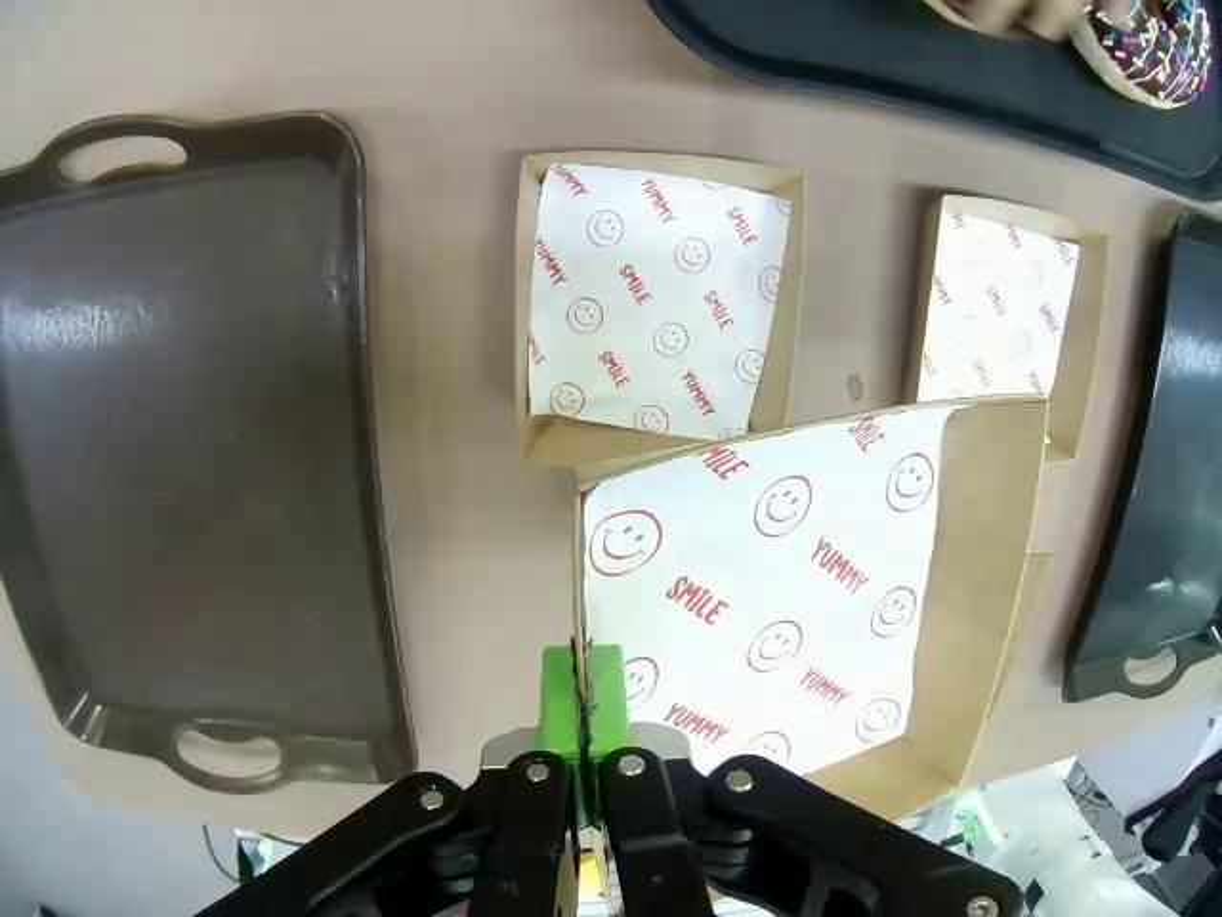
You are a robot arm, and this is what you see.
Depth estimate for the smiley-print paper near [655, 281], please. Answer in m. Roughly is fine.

Approximately 0.33 meters.

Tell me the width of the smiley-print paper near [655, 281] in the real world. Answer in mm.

Approximately 124 millimeters.

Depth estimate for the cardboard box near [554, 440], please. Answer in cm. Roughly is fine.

Approximately 35 centimeters.

